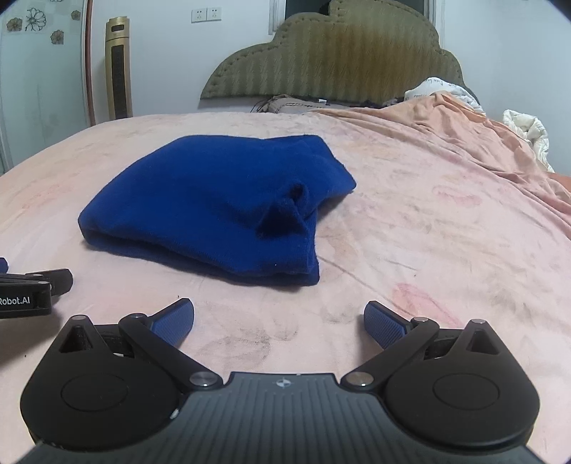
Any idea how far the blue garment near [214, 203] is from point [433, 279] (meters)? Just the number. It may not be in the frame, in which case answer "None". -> 0.184
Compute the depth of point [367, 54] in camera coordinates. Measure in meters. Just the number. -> 1.271
